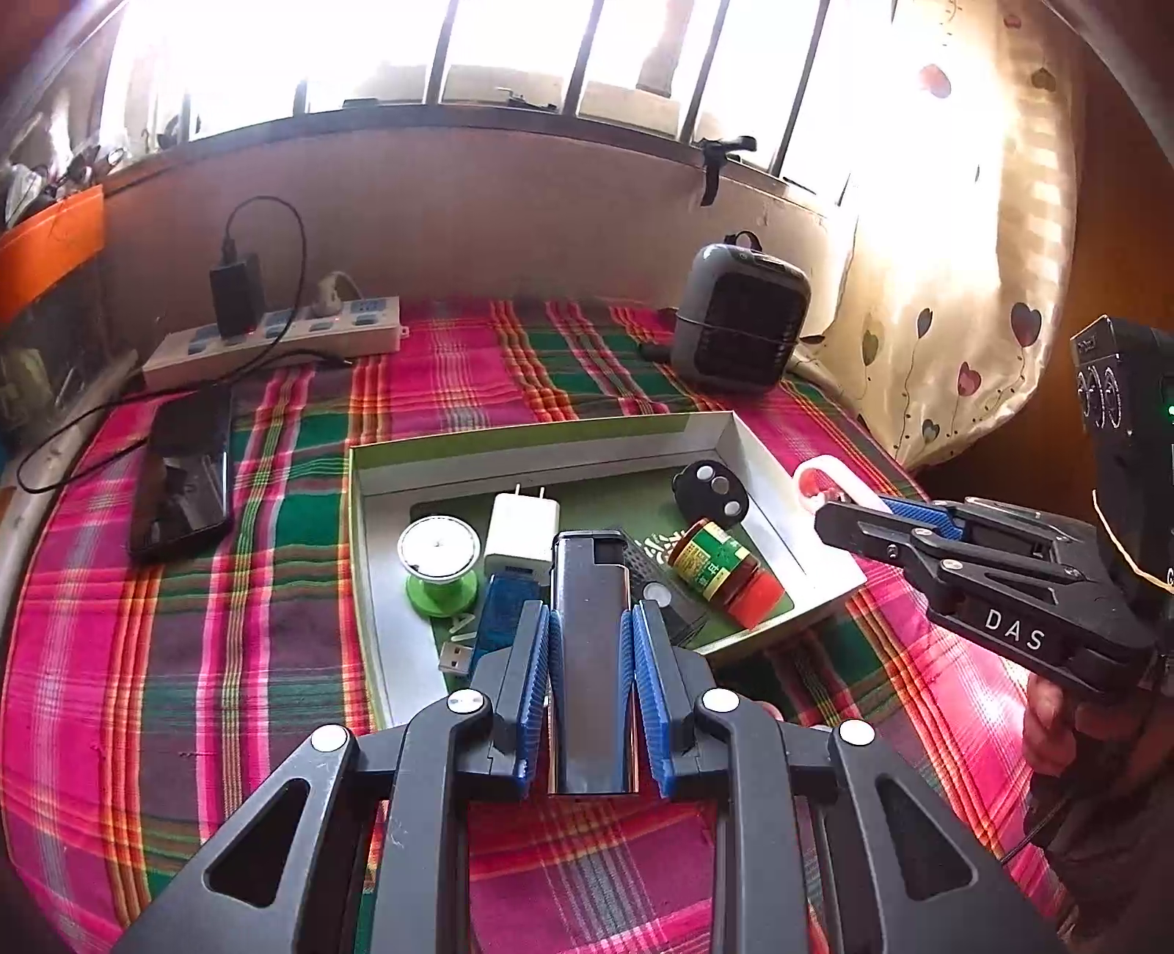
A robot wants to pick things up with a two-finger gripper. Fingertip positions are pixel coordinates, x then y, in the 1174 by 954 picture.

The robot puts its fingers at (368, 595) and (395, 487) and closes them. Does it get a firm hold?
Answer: No

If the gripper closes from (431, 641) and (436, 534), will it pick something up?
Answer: Yes

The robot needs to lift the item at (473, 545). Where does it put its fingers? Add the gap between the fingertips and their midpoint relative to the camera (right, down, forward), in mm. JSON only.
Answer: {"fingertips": [[413, 647], [481, 534]], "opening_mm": 69, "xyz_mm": [-61, 39, 193]}

